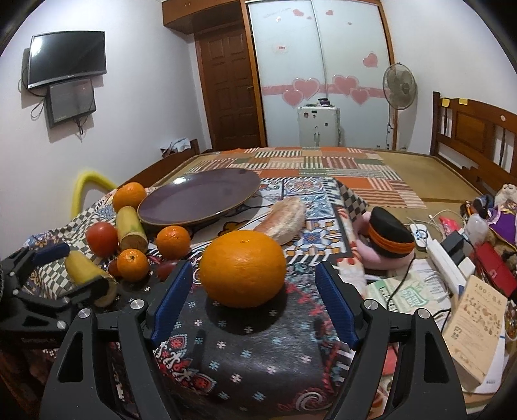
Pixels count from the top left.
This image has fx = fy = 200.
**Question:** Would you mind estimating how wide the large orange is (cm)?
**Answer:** approximately 6.0 centimetres

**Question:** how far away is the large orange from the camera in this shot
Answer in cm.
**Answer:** approximately 11.8 centimetres

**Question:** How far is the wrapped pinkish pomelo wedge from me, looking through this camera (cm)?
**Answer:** approximately 19.7 centimetres

